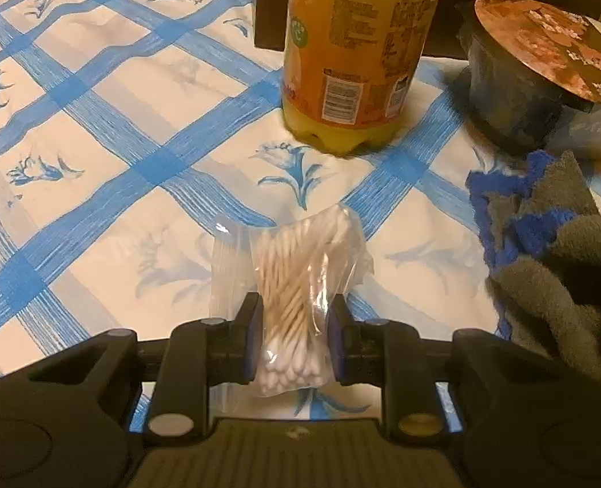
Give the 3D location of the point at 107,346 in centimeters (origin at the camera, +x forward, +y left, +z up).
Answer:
(8.5, 4.2, -2.3)

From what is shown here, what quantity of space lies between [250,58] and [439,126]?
15.7 centimetres

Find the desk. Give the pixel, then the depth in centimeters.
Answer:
(79,135), 25.5 centimeters

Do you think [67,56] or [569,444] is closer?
[569,444]

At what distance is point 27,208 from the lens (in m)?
0.22

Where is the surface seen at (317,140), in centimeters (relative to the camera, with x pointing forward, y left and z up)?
(27.3, -1.1, 6.7)

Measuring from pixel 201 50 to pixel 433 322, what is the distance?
26.7cm

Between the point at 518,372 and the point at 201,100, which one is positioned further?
the point at 201,100

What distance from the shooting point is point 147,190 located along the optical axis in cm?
24.0

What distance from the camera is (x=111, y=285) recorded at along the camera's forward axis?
0.681 ft

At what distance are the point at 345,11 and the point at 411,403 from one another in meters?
0.18

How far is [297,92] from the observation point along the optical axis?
0.828 ft

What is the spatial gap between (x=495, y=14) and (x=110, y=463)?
1.028ft

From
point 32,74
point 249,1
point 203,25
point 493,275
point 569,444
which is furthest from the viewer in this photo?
point 249,1

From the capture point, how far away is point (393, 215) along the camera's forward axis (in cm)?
25.2

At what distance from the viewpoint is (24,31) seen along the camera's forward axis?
31.6 centimetres

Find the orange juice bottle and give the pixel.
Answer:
(359, 10)

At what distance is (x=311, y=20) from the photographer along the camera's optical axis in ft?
0.66

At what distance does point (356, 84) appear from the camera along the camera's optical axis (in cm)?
22.7
